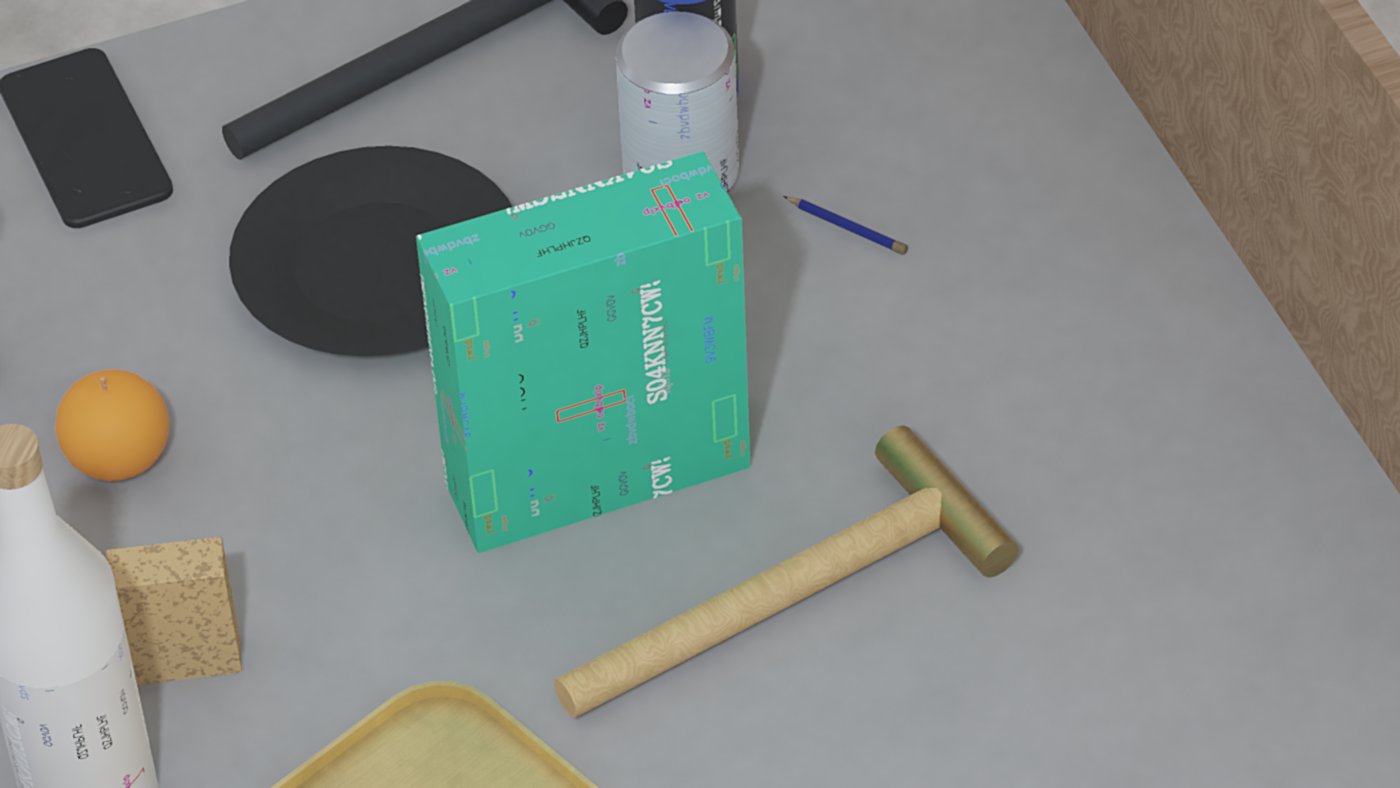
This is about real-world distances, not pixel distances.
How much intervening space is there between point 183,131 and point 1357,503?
2.627 ft

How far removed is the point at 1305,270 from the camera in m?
2.492

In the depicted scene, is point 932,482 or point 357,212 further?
point 357,212

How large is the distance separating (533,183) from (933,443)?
337mm

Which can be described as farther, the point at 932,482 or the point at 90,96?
the point at 90,96

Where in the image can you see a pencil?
(849, 225)

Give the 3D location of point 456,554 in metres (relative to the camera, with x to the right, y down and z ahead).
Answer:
(-0.144, 0.095, 2.448)

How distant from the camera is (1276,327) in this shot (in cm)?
254.9

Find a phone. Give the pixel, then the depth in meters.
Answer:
(85, 138), 2.684 meters

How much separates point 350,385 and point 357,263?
0.100 metres

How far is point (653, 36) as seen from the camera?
2.582 m

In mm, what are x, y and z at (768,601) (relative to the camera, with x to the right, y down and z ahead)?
(39, 120, 2390)

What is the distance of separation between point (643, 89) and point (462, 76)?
206 millimetres

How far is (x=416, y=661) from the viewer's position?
7.857ft

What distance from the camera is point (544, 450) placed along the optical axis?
240.4cm

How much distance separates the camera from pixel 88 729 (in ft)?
7.323

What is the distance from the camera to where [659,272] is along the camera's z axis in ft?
7.656

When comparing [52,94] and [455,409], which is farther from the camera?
[52,94]

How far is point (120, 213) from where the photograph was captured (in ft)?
8.675
